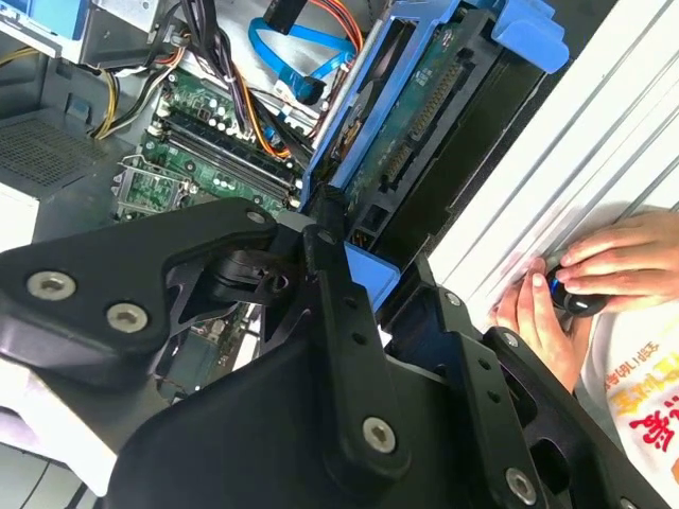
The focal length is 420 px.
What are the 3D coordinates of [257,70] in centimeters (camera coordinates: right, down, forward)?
(-7.7, -17.4, 40.0)

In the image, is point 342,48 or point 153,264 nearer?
point 153,264

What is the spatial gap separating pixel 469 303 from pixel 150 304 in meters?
0.488

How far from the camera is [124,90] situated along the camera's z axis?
401mm

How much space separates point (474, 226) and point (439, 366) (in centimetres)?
38.8

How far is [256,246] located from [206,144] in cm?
33.8

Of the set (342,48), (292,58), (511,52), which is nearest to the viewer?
(511,52)

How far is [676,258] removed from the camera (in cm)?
40.0

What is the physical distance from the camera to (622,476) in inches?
3.28

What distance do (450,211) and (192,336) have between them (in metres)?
0.412

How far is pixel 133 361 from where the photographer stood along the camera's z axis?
2.43 inches

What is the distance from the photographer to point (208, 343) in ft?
1.566

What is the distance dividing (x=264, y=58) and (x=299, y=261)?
0.566 ft

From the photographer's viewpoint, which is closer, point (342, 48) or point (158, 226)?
point (158, 226)

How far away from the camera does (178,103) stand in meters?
0.399

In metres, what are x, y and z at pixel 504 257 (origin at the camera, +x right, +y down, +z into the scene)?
(0.192, 0.005, 0.482)

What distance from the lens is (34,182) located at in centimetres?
31.1

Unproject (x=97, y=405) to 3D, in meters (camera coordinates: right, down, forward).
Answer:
(-0.035, 0.022, 0.061)

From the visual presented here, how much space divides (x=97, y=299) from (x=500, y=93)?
0.105 metres

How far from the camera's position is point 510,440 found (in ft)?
0.245

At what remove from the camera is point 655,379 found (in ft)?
1.949

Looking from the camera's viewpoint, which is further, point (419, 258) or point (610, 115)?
point (610, 115)

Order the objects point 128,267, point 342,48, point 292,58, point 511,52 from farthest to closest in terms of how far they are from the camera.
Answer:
1. point 292,58
2. point 342,48
3. point 511,52
4. point 128,267
